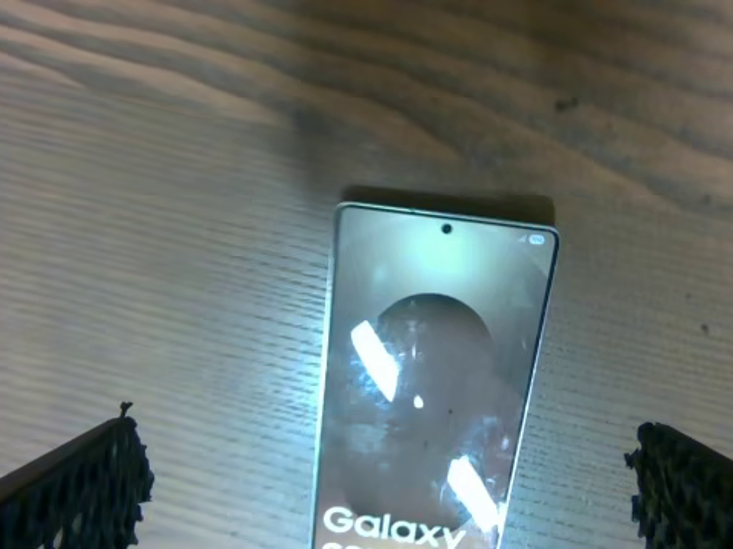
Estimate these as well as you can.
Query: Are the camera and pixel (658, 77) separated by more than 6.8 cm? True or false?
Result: true
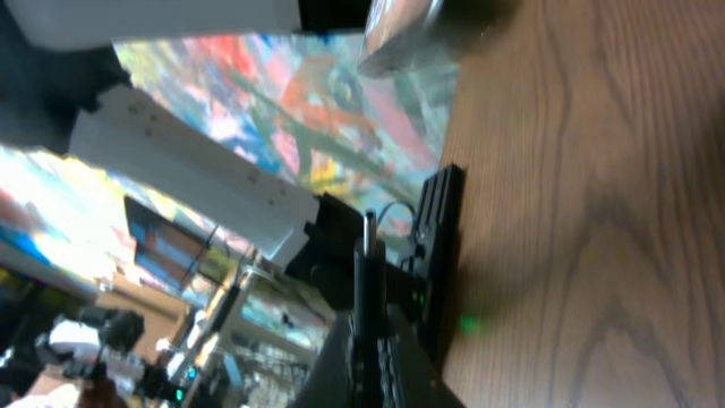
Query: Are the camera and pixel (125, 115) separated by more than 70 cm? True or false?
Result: false
